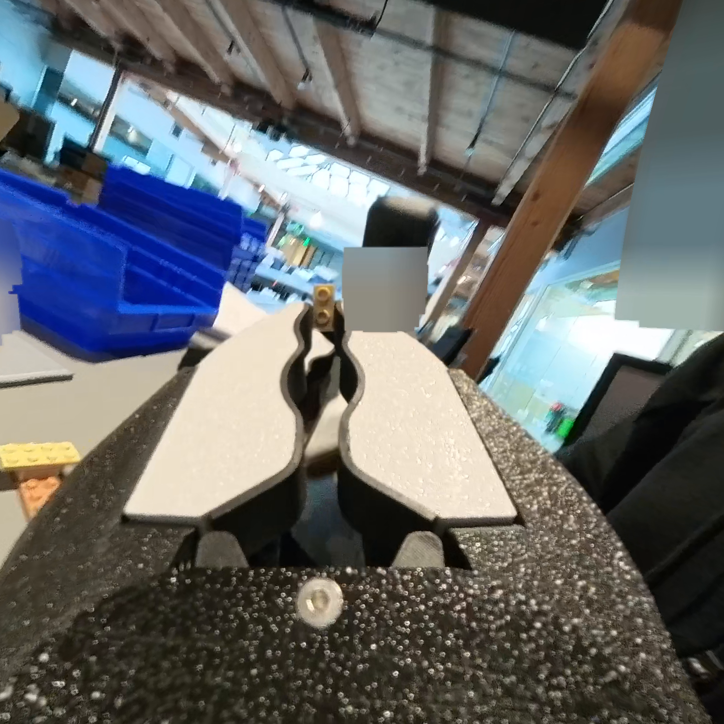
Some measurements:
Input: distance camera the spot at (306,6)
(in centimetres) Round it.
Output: 312 cm.
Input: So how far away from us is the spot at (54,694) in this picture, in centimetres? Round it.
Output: 4 cm.
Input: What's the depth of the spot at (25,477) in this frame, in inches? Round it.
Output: 7 in.
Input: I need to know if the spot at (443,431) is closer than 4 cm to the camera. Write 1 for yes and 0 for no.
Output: 0
